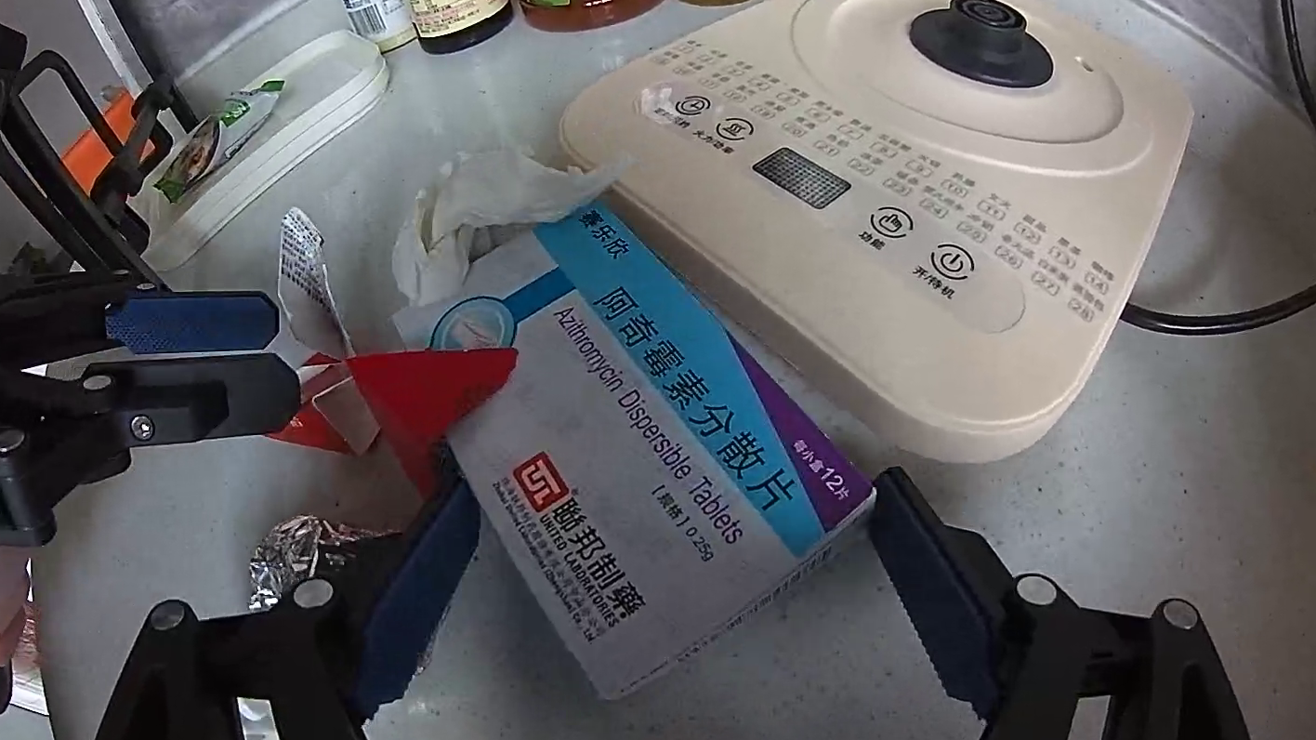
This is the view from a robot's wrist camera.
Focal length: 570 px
please estimate depth for the wrapper The depth is 4.5 inches.
I'd like to know the width of the blue-and-white tablet box. 2.4 inches or so.
So how far away from us is the blue-and-white tablet box in this picture? About 4.1 inches.
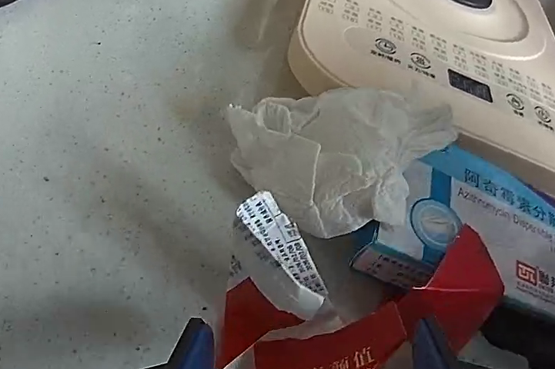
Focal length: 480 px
please estimate depth for the box The depth is 6.7 inches.
I'd like to know the width of the crumpled white tissue. 1.9 inches or so.
So how far away from us is the crumpled white tissue in this picture? About 6.0 inches.
